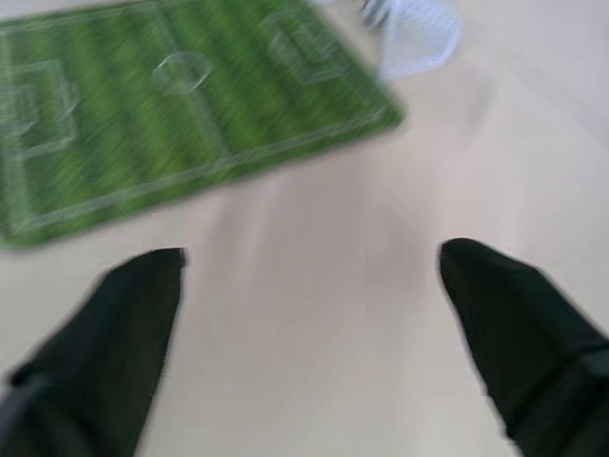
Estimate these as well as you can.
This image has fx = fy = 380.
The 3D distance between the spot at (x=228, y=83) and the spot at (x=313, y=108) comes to 6cm.
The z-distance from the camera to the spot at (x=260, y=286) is 16cm.
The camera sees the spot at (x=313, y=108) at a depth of 23cm.
